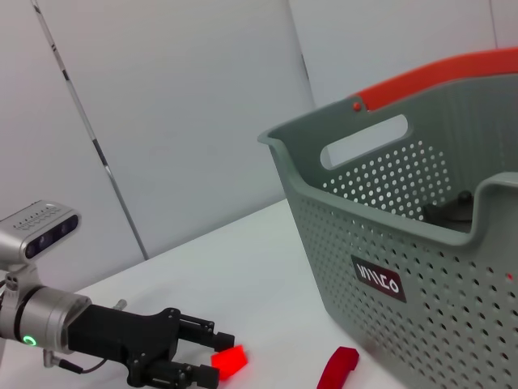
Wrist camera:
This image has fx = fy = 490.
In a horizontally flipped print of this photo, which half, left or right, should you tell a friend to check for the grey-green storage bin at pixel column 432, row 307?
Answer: Left
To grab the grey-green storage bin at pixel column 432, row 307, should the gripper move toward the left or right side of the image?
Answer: Right
